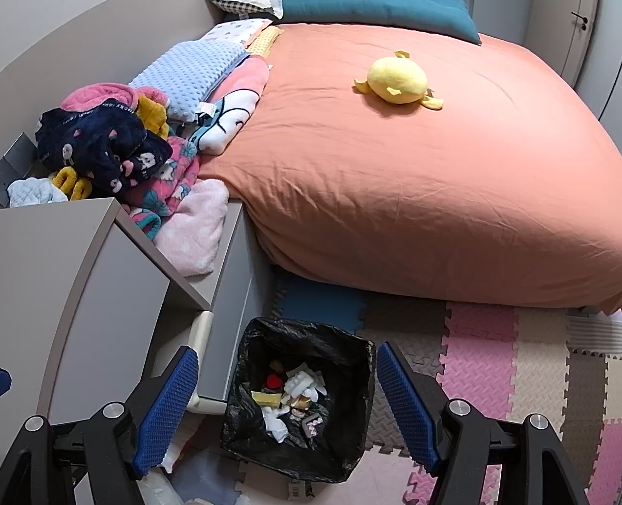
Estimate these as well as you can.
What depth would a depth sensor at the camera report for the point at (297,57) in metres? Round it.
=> about 1.00 m
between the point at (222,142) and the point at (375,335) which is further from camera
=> the point at (375,335)
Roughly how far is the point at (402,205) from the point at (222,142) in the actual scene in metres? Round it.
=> about 0.45 m
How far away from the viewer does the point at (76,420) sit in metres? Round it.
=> about 0.21 m
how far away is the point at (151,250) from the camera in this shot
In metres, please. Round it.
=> about 0.36 m
